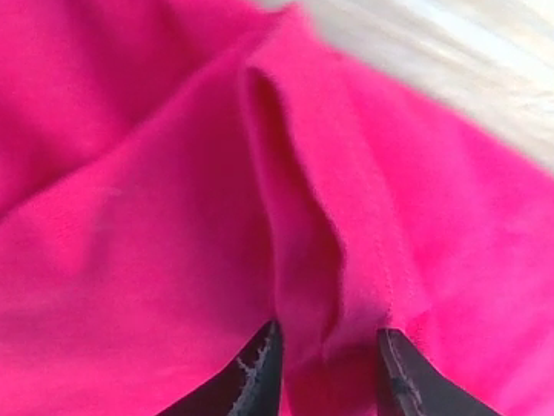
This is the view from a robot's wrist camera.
In the pointing direction, the distance still to close between the jaws and the red cloth at (313, 247) is 15 millimeters.
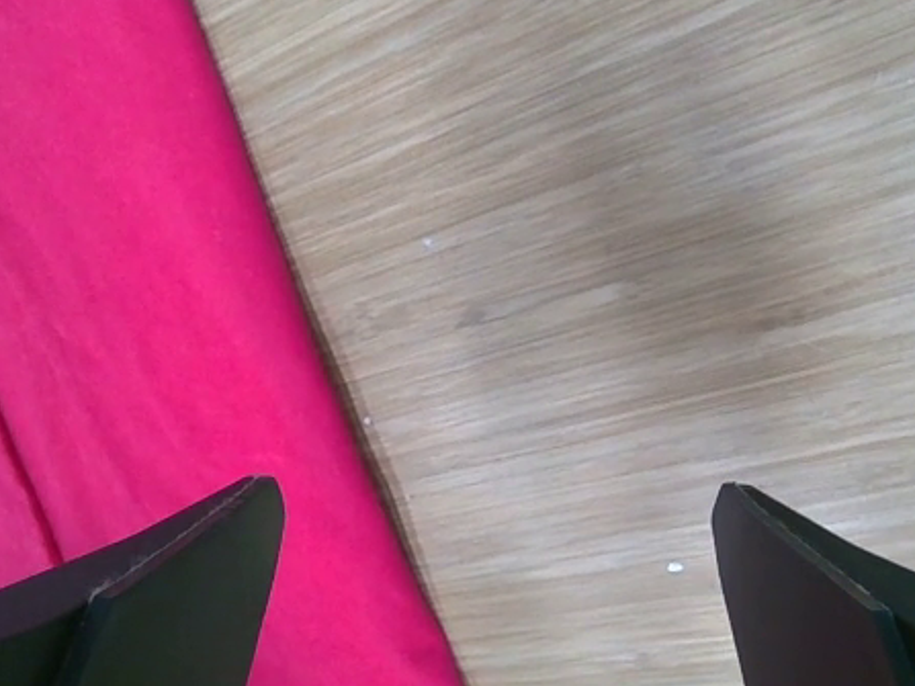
In the pointing direction, the distance still to close between the jaws and the red t-shirt at (13, 322) is 123 millimeters.
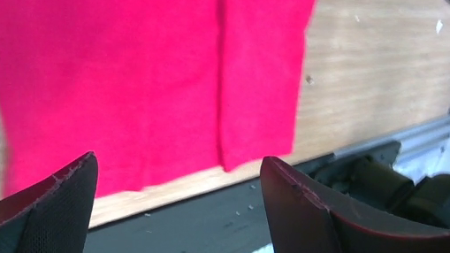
In the pointing direction, the distance still to close between the jaws and the red t-shirt at (144, 40) is 105 millimeters.
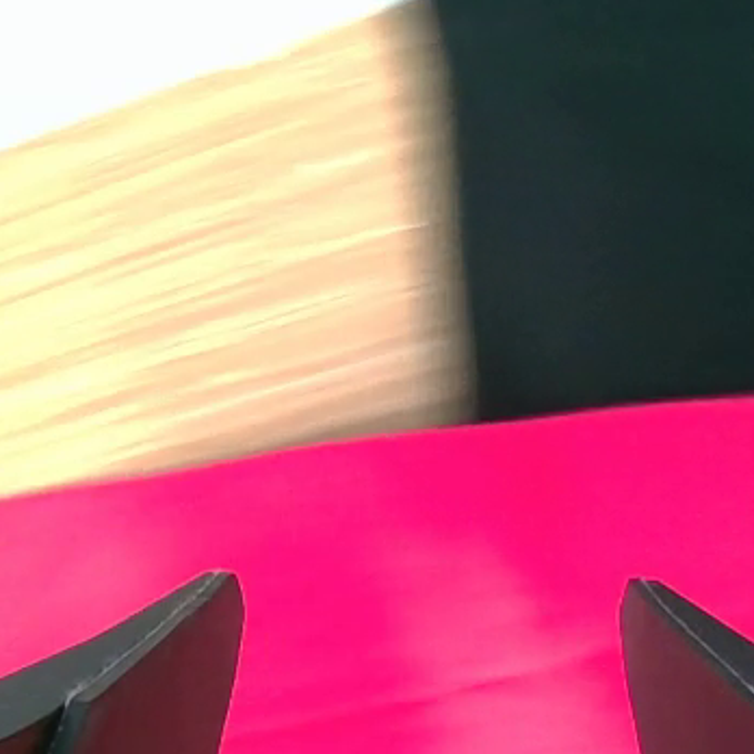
In the pointing direction, the distance still to close between the jaws and the black cloth t-shirt at (722, 193) is 158 millimeters.
